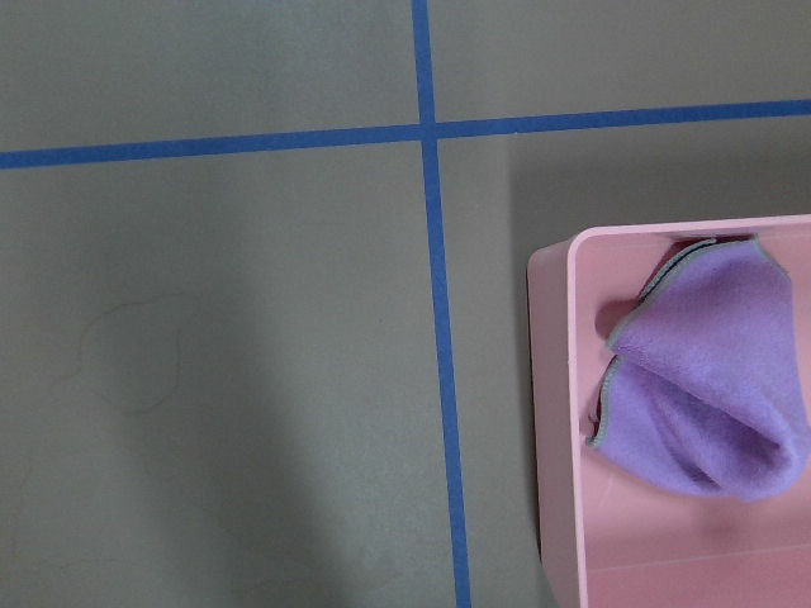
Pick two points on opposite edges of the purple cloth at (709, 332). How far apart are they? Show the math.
Actual size ≈ 16.4 cm
Edges: (694, 495), (718, 244)
Size in the image = √((718 - 694)² + (495 - 244)²) = 252 px
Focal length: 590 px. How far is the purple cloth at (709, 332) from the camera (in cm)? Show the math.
Distance from the camera = focal length · actual size / size in the image = 590 · 16.4 / 252 = 38.4 cm
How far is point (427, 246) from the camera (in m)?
0.378
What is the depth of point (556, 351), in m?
0.319
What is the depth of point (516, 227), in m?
0.381
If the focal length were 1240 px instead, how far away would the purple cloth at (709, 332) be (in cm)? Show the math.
Distance from the camera = focal length · actual size / size in the image = 1240 · 16.4 / 252 = 80.7 cm
